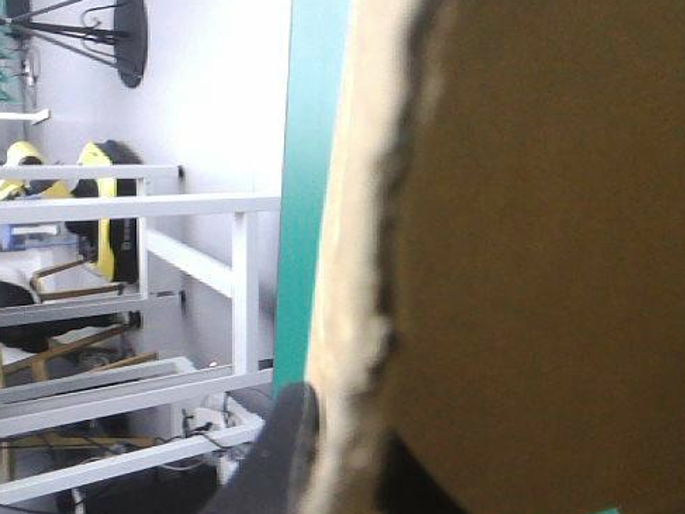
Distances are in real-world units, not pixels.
Any idea how far the spot at pixel (132,389) is from the spot at pixel (194,102)?
1.25 m
How far away does the spot at pixel (175,317) sit from the point where this was shot?
3.09 m
How far into the scene is the spot at pixel (66,506), counting from the camera?
2.15 m
Compute the depth of the spot at pixel (132,389) in camera coordinates.
2.02 m
delta depth the spot at pixel (296,226) vs the spot at pixel (280,482)?
0.47 m
